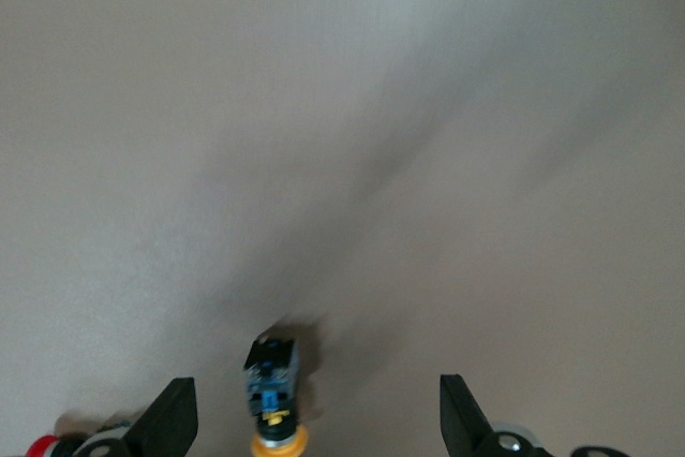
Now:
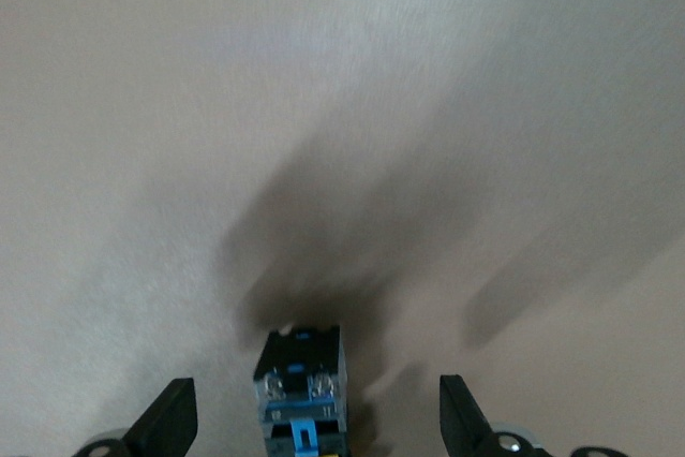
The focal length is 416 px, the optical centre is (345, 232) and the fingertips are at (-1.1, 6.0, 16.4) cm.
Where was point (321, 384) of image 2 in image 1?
[280, 373]
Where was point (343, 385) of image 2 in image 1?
[293, 373]
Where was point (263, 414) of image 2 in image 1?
[247, 387]
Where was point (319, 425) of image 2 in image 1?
[279, 394]
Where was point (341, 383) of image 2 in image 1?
[291, 372]
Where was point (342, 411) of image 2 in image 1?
[291, 387]
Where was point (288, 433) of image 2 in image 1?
[260, 398]
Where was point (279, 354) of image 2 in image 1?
[258, 355]
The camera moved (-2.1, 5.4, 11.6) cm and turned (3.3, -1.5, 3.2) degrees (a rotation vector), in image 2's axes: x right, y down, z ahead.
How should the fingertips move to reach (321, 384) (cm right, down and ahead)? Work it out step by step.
In image 1: (280, 373)
Lens distortion: small, but the parallax is too slight for a reliable depth
Estimated depth ~ 14.1 cm
Right of the camera = (x - centre x) * depth / focal length = (321 - 345) * 14.1 / 416 = -0.8 cm
Down from the camera = (y - centre y) * depth / focal length = (384 - 232) * 14.1 / 416 = 5.2 cm
From the fingertips = (right, down, depth) - fingertips = (-0.8, 5.2, 14.1) - (-1.1, 6.0, 16.4) = (0.3, -0.8, -2.3) cm
Is that point where the fingertips would close? maybe
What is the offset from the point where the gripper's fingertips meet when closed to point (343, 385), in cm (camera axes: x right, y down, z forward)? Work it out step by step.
In image 1: (293, 373)
Lens distortion: small, but the parallax is too slight for a reliable depth
Estimated depth ~ 15.5 cm
Right of the camera = (x - centre x) * depth / focal length = (343 - 345) * 15.5 / 416 = -0.1 cm
Down from the camera = (y - centre y) * depth / focal length = (385 - 232) * 15.5 / 416 = 5.7 cm
From the fingertips = (right, down, depth) - fingertips = (-0.1, 5.7, 15.5) - (-1.1, 6.0, 16.4) = (1.0, -0.3, -0.9) cm
Is that point where the fingertips would close? yes
